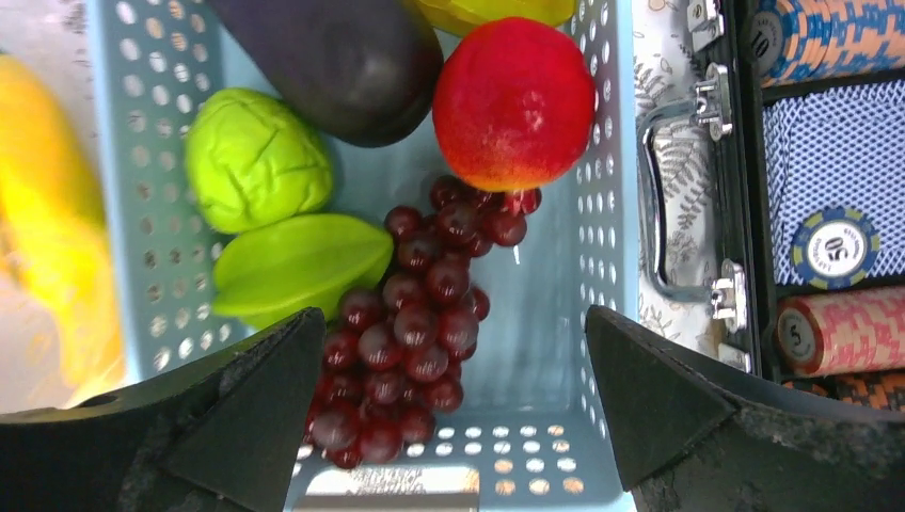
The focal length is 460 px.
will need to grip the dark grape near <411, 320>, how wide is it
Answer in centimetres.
1.9 cm, roughly.
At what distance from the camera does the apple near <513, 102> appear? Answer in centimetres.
The camera is 17.9 cm from the apple near <513, 102>.
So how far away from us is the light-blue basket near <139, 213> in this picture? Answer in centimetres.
19.7 cm.
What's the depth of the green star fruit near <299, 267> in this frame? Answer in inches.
The depth is 8.6 in.
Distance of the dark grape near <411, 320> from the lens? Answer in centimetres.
The dark grape near <411, 320> sits about 20.4 cm away.
